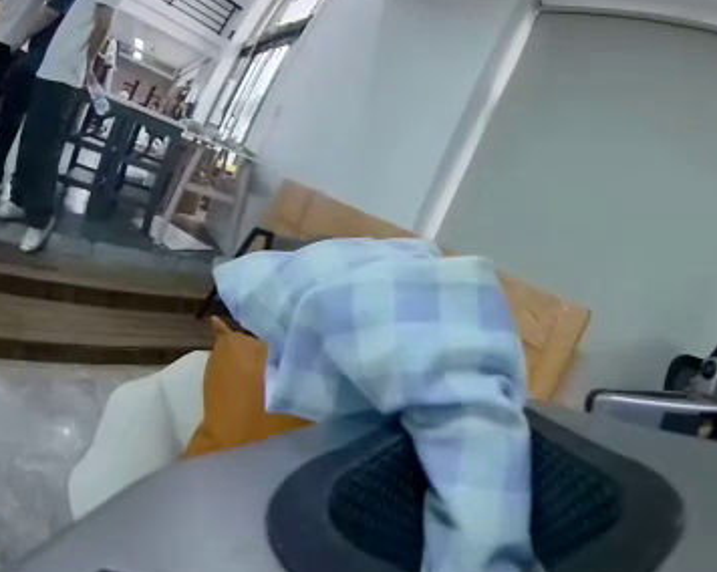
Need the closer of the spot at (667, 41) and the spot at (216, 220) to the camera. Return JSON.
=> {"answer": "spot at (667, 41)"}
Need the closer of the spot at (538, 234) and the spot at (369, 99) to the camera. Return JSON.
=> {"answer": "spot at (538, 234)"}
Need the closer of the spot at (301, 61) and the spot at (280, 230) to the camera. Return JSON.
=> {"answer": "spot at (280, 230)"}
